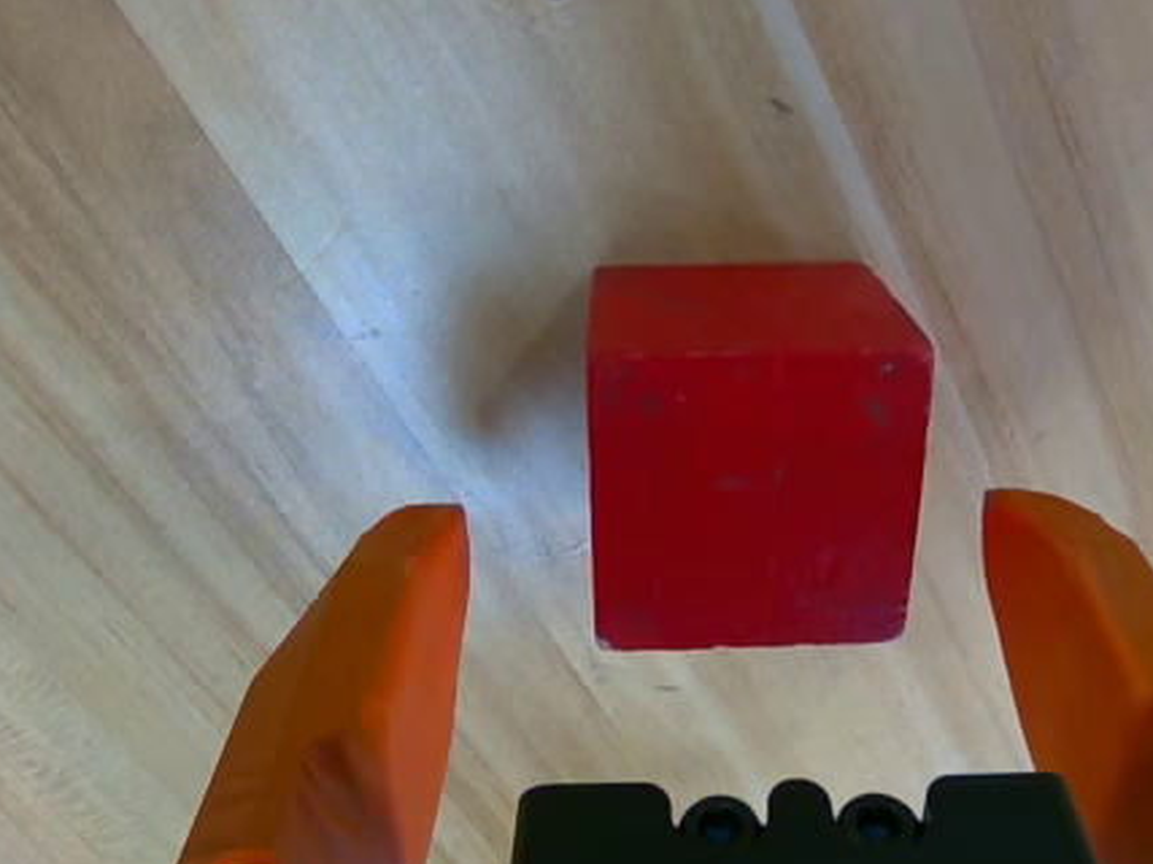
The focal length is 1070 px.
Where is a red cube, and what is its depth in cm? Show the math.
Pixel: (752, 452)
Edge pixels: (591, 459), (925, 453)
Span in the image = √((925 - 591)² + (459 - 453)²) = 334 px
Physical span ≈ 3.9 cm
Distance = focal length × physical span / span in the image = 1070 × 3.9 / 334 = 12.5 cm
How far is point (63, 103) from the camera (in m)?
0.142
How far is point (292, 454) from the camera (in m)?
0.166
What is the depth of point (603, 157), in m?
0.148
